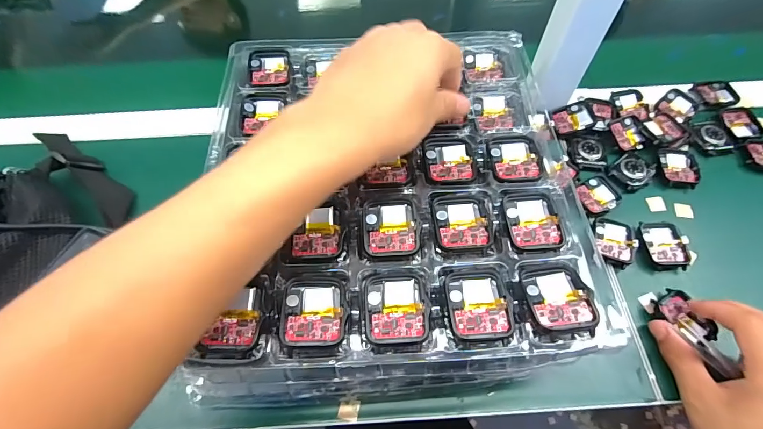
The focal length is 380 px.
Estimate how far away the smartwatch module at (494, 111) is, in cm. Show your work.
Endpoints: (471, 113), (512, 113)
Actual size: about 3.5 cm
Size in the image = 512 - 471 = 41 px
Distance = focal length * actual size / size in the image = 380 * 3.5 / 41 = 32.4 cm
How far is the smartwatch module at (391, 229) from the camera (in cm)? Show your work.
Endpoints: (362, 228), (420, 228)
Actual size: about 3.9 cm
Size in the image = 420 - 362 = 58 px
Distance = focal length * actual size / size in the image = 380 * 3.9 / 58 = 25.6 cm
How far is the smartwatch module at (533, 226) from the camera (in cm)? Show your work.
Endpoints: (506, 222), (560, 222)
Actual size: about 3.7 cm
Size in the image = 560 - 506 = 54 px
Distance = focal length * actual size / size in the image = 380 * 3.7 / 54 = 26.0 cm
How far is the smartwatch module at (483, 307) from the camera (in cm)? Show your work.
Endpoints: (448, 307), (509, 307)
Actual size: about 3.7 cm
Size in the image = 509 - 448 = 61 px
Distance = focal length * actual size / size in the image = 380 * 3.7 / 61 = 23.0 cm
